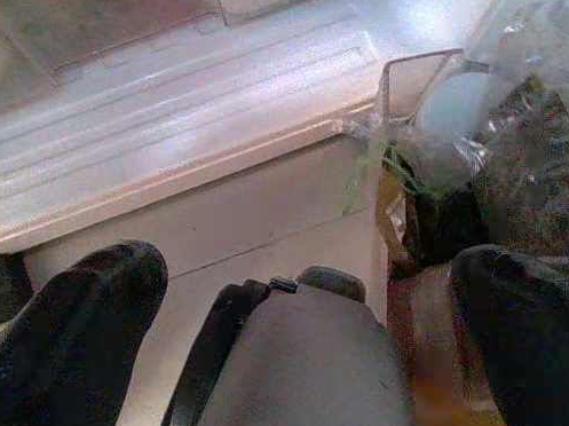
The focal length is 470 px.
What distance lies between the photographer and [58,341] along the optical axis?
0.210 ft

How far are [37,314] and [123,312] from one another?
1.7 centimetres

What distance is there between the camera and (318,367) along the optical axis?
0.098m

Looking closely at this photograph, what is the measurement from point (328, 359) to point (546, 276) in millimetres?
46

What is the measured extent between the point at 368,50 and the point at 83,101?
255mm

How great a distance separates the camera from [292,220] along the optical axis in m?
0.436

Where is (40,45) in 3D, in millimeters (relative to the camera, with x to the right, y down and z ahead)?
(-201, -138, 374)

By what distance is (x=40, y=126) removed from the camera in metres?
0.405

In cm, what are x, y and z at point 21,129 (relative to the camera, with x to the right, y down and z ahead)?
(-23.5, -7.4, 40.5)

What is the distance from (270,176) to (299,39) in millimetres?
125

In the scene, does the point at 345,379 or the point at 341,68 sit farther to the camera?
the point at 341,68

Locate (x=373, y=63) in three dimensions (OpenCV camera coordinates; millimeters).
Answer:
(77, -130, 404)

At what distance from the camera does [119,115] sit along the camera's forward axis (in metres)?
0.405

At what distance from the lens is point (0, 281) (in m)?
0.430

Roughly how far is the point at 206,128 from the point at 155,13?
103mm

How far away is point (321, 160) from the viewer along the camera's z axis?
43.3cm

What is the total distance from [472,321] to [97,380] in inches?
2.93

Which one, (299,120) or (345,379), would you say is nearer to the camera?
(345,379)

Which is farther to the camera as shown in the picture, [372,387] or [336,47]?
[336,47]

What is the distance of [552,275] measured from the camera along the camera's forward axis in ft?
0.263

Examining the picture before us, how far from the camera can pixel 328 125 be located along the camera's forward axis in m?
0.421
